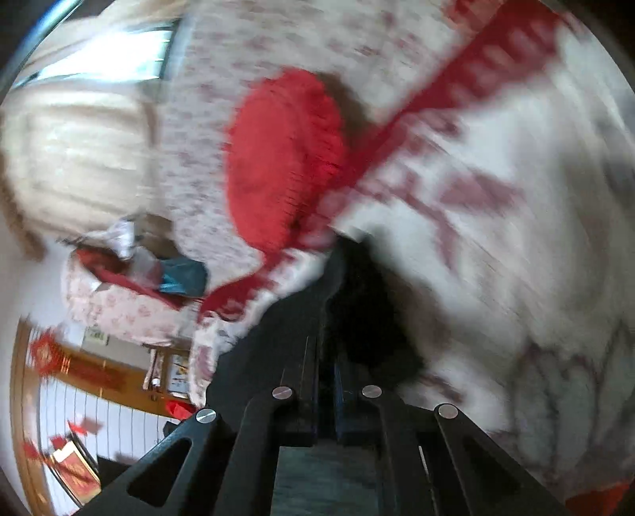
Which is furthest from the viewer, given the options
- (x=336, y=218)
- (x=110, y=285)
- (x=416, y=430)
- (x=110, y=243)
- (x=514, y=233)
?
(x=110, y=285)

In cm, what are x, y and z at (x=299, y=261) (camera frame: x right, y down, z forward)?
(-2.8, -2.6, 33.7)

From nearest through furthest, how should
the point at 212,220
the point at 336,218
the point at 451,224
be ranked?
the point at 451,224
the point at 336,218
the point at 212,220

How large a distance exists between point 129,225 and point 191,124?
34.73 inches

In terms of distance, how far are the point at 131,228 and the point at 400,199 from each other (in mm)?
1437

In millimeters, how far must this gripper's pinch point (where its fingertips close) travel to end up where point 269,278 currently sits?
337

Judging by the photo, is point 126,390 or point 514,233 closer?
point 514,233

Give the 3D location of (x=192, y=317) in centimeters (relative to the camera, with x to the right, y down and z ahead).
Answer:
(-90.8, 26.3, 156.9)

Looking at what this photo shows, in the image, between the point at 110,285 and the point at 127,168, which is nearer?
the point at 127,168

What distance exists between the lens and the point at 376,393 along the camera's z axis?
0.250 feet

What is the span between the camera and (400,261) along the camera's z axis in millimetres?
165

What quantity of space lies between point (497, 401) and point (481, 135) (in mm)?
154

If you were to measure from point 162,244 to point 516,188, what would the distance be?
1.68 meters

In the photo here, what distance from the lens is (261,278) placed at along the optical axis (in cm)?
50.4

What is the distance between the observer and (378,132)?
235mm

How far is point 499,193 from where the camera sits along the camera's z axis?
100mm

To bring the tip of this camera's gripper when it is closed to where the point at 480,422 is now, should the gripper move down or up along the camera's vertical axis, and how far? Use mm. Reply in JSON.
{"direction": "down", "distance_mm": 36}

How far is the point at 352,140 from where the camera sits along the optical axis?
0.40 metres

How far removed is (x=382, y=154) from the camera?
8.46 inches

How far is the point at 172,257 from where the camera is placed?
137.5 centimetres

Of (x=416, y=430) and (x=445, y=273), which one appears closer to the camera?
(x=416, y=430)

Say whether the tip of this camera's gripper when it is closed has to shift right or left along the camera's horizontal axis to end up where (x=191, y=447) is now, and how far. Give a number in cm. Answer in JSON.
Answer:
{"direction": "left", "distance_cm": 3.7}

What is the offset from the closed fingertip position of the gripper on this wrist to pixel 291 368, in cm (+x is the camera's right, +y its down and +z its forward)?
(-1.3, -0.1, -3.5)

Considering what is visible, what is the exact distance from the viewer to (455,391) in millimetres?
106

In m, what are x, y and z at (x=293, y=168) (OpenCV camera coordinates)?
(-0.042, -0.180, 0.364)

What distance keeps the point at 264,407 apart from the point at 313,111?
403mm

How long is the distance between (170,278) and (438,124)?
4.190 ft
